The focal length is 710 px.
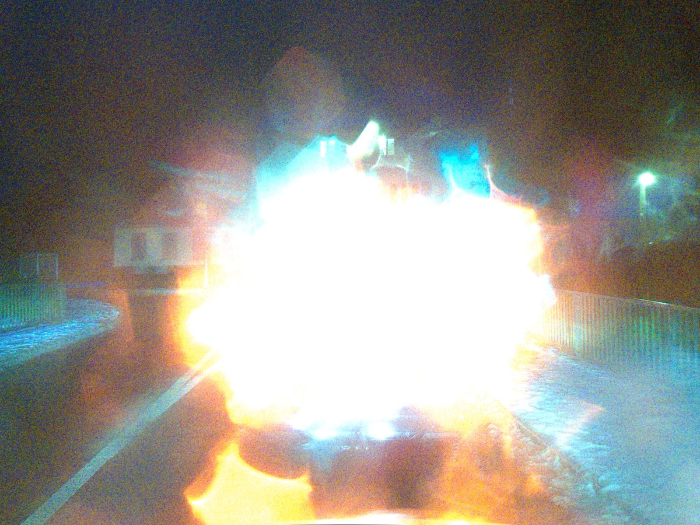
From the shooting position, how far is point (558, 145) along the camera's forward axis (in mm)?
12695

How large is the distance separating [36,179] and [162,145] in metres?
11.9

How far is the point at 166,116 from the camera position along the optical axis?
69.1 meters

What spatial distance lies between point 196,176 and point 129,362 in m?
54.6

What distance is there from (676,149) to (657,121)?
291cm

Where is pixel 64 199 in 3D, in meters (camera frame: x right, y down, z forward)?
(-26.09, -5.49, 64.28)

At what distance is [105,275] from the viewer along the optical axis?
196 ft

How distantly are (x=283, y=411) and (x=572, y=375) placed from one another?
5095 millimetres

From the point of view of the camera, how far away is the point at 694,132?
1668 cm

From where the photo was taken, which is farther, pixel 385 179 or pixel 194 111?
pixel 194 111

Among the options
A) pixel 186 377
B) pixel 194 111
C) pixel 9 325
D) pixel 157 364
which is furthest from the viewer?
pixel 194 111

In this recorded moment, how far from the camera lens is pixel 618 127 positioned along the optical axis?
1547cm

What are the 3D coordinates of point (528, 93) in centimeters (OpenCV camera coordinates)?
(318, -286, 1260)

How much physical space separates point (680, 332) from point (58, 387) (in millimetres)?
7261

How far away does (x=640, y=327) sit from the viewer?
27.2 ft

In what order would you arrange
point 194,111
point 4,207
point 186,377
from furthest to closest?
point 194,111
point 4,207
point 186,377

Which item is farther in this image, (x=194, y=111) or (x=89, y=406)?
(x=194, y=111)

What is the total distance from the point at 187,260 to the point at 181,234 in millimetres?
1825

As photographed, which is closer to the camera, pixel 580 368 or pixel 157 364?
pixel 580 368

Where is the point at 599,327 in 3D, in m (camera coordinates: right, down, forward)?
(3.37, 0.83, 9.60)

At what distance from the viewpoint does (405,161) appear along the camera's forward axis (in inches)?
1930

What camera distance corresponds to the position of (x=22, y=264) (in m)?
16.5

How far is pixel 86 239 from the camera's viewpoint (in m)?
61.5
